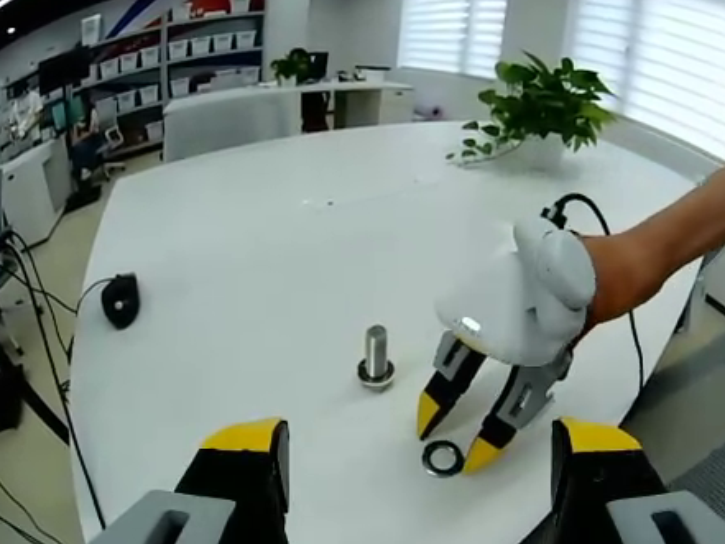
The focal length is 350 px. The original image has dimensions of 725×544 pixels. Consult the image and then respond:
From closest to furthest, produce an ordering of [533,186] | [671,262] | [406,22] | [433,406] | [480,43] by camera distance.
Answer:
[671,262] → [433,406] → [533,186] → [480,43] → [406,22]

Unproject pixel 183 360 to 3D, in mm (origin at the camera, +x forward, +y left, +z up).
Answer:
(335, 198, -94)

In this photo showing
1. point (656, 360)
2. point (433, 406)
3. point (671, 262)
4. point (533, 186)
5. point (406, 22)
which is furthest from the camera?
point (406, 22)

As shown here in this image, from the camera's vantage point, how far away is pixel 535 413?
0.198 meters

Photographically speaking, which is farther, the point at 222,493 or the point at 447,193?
the point at 447,193

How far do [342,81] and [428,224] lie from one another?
2.895 m

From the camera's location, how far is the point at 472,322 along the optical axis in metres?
0.160

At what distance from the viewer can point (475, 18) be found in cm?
257.9

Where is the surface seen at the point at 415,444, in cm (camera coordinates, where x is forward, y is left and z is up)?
(26.5, -4.1, -14.6)

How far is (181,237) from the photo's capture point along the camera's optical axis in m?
0.553

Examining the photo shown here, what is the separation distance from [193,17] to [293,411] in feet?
15.859

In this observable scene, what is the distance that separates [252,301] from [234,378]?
120 millimetres

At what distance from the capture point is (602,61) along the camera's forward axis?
1.746m

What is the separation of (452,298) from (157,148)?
477.3cm

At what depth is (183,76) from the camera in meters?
3.441

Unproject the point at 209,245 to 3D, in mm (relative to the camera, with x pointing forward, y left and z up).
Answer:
(531, 252, 42)

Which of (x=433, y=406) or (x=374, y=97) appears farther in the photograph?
(x=374, y=97)

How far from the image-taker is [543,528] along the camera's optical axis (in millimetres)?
193

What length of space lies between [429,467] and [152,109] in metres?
4.760

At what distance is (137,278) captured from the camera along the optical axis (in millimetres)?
456

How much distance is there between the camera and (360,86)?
262.9cm

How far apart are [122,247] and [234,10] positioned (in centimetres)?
450.2

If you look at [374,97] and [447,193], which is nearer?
[447,193]
